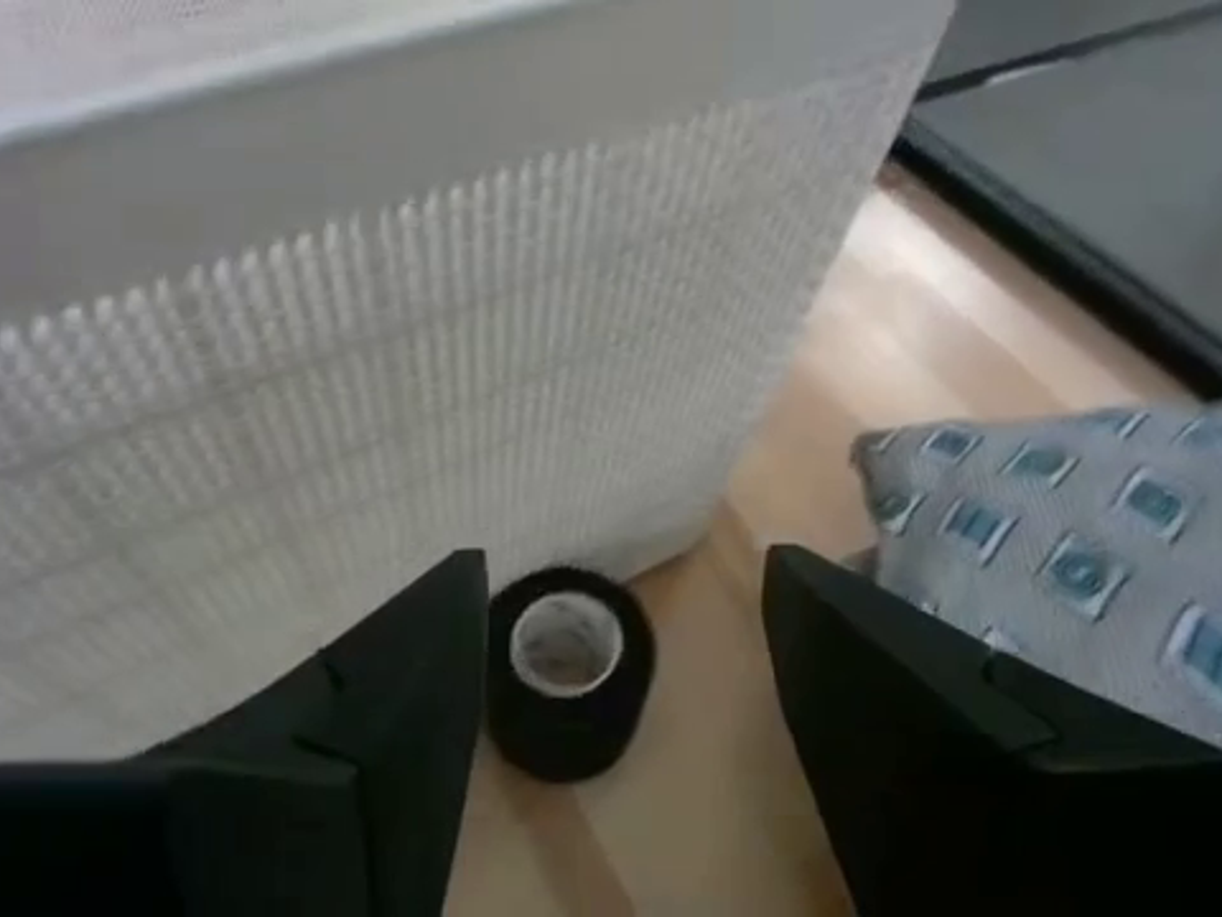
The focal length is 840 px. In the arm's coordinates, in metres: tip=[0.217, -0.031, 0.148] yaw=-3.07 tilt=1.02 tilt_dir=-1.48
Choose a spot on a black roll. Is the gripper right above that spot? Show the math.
Black roll: at (574, 638)
Where the gripper would land: (621, 877)
Offset right in the image ≈ -0.013 m
Offset up in the image ≈ 0.059 m
Image right, in the arm's axes = (cos(yaw), sin(yaw)) = (cos(-3.07), sin(-3.07)) = (-0.997, -0.072)
Image up, in the arm's axes = (-sin(yaw), cos(yaw)) = (0.072, -0.997)
Move = offset right · image right + offset up · image up = -0.013 · (-0.997, -0.072) + 0.059 · (0.072, -0.997) = (0.017, -0.058) m
Target = tip + move = (0.217, -0.031) + (0.017, -0.058) = (0.234, -0.089) m
Length of the move = √(0.017² + (-0.058)²) = 0.060 m
Lined up (within 0.02 m)? 0.060 ≥ 0.02, so no
